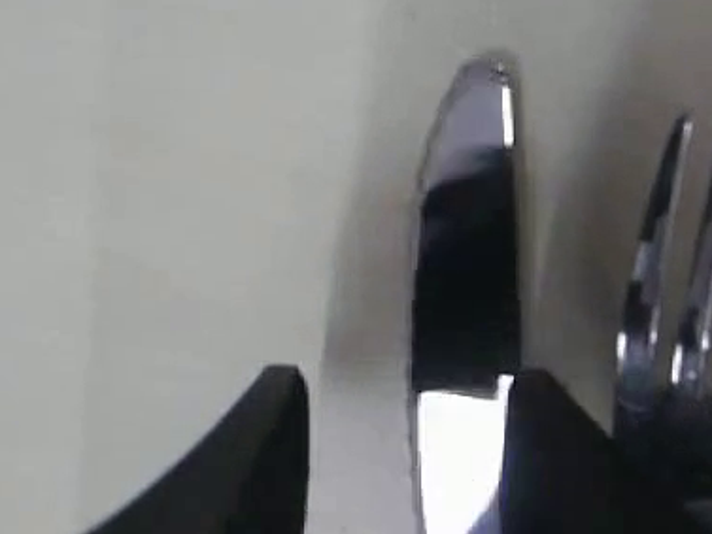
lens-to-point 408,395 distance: 139 millimeters.
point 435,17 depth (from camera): 124 millimeters.
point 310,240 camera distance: 138 millimeters.
